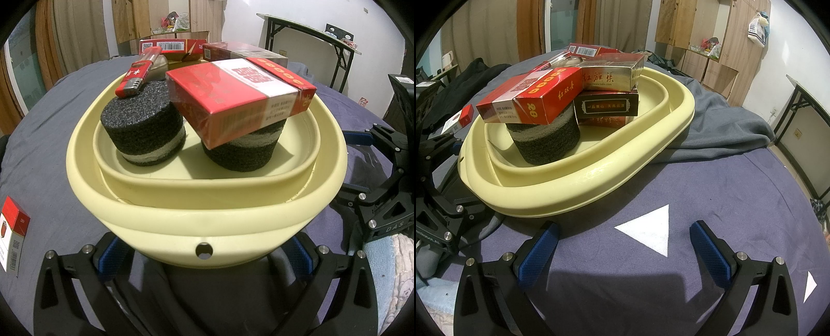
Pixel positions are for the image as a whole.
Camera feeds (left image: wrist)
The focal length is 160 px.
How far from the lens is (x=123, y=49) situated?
129.3cm

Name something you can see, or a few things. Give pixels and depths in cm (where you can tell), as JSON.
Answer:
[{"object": "red lighter", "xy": [139, 75], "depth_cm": 10.2}, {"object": "cream basin", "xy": [207, 212]}, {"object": "folding table", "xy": [311, 33]}, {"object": "red cigarette pack", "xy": [241, 95], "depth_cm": 6.6}]

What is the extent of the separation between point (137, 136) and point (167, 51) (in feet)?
0.460

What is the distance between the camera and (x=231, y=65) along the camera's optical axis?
0.283 feet

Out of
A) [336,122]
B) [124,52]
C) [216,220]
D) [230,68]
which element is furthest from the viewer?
[124,52]

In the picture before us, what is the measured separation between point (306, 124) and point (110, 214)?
17.4 centimetres

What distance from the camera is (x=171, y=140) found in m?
0.112

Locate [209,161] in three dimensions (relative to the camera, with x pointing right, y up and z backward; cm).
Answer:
(0.4, 0.9, -12.2)

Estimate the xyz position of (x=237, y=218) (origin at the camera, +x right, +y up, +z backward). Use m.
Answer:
(0.014, -0.019, -0.063)

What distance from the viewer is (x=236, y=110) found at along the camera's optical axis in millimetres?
65

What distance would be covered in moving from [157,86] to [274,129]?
0.088 meters

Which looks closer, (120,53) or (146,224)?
(146,224)

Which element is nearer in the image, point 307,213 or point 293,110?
point 307,213

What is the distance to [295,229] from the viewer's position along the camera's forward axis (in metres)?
0.064

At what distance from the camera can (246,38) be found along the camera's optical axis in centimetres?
122.5

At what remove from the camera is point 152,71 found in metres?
0.129

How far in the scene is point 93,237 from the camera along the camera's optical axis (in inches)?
3.61
